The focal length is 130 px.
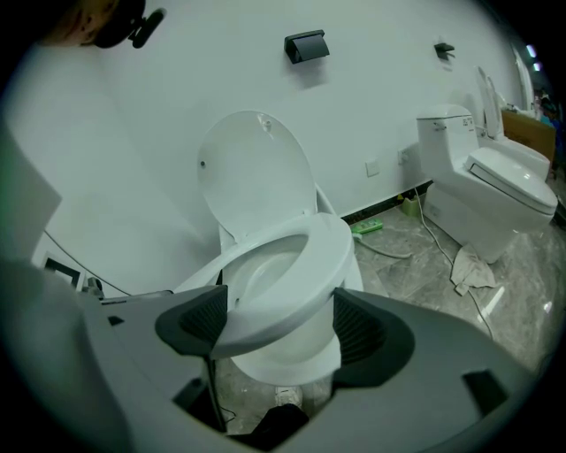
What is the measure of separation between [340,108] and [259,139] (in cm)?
50.5

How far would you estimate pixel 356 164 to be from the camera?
677 millimetres

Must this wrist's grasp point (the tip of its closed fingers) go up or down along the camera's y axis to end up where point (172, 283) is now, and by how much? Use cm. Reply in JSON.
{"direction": "down", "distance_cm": 29.5}

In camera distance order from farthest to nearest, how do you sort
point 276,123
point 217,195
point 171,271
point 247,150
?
point 171,271 > point 217,195 > point 247,150 > point 276,123

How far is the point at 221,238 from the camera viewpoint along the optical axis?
0.47 m

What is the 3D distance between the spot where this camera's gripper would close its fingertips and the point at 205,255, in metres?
1.04

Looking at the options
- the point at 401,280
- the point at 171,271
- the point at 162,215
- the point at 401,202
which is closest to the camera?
the point at 401,280

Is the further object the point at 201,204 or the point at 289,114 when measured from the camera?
the point at 201,204

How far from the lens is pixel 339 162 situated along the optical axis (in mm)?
674

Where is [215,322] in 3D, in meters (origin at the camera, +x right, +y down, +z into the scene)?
(-0.041, 0.061, 0.066)

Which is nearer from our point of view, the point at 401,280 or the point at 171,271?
the point at 401,280

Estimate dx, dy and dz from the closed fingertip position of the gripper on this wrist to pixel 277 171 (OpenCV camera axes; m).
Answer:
(-0.010, -0.212, 0.287)

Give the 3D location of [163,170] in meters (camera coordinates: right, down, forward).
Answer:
(-0.764, -0.337, 0.649)

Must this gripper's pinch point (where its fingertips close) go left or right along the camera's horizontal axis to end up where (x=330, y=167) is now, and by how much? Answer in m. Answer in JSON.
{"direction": "right", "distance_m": 0.274}

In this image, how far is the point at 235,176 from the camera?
0.41 meters

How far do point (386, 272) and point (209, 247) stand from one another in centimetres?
121.6

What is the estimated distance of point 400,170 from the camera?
26.88 inches

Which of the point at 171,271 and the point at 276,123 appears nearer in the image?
the point at 276,123

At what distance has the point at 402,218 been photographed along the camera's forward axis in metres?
0.73

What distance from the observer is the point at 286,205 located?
43.5 cm

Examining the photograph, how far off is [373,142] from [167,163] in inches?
48.38

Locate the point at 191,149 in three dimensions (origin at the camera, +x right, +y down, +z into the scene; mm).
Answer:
(-509, -413, 603)

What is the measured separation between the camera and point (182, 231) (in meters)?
0.82

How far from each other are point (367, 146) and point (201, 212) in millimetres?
1124

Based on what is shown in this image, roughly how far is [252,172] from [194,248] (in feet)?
2.61

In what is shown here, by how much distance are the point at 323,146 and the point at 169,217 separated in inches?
41.51

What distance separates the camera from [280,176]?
39.9 centimetres
